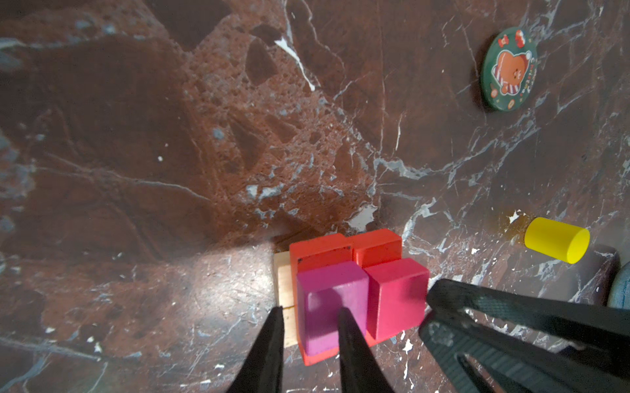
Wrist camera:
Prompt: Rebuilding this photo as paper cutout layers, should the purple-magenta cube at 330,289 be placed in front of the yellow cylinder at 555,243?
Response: Yes.

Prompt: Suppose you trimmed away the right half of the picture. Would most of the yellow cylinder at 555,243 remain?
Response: No.

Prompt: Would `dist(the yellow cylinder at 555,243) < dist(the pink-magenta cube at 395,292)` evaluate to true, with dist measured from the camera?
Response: No.

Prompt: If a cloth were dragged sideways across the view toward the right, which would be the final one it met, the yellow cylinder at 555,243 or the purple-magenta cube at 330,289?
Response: The yellow cylinder.

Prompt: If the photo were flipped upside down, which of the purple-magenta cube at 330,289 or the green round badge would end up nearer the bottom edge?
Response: The green round badge.

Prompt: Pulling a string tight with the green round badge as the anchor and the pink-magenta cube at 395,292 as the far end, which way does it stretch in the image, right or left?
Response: Left.

